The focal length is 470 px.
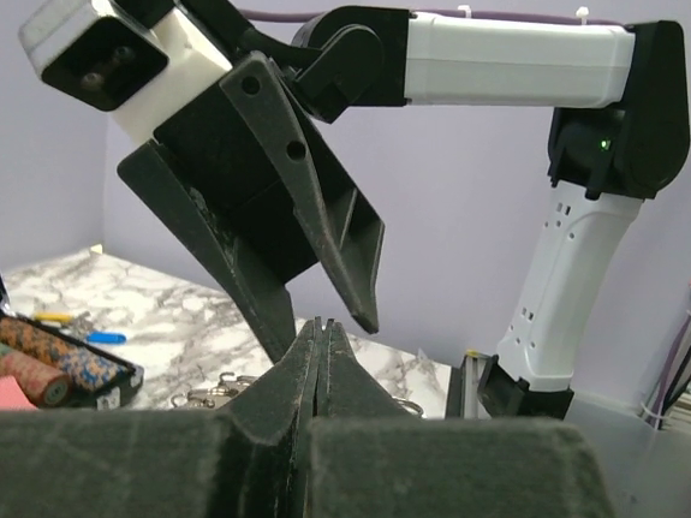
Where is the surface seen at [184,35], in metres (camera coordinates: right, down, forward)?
(-0.069, -0.096, 0.204)

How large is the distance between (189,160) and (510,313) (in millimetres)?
676

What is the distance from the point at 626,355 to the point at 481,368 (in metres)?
0.227

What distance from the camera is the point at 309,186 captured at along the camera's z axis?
194 millimetres

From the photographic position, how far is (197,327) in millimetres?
711

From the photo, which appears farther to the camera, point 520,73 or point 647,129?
point 647,129

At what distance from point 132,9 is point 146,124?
4.6cm

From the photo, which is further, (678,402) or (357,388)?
(678,402)

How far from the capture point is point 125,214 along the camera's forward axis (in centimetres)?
91.7

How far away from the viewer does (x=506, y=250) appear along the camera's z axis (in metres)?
0.754

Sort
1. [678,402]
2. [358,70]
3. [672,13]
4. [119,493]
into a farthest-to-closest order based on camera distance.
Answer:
[678,402], [672,13], [358,70], [119,493]

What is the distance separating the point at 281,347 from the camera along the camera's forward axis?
188 millimetres

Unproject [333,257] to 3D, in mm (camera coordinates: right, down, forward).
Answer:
(-5, 0, 186)

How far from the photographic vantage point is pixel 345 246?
204 mm

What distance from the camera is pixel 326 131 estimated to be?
2.551 feet

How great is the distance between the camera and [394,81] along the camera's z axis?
0.976 feet

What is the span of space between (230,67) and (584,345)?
72.9cm

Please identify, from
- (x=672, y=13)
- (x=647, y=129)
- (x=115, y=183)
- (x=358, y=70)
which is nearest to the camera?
(x=358, y=70)

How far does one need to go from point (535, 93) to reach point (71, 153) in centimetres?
77.9

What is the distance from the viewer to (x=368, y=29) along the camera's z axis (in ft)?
0.882

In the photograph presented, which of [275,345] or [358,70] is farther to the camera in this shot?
[358,70]

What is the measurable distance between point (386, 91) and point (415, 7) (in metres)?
0.468

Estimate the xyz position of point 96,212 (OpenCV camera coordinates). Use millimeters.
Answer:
(-484, -91, 911)
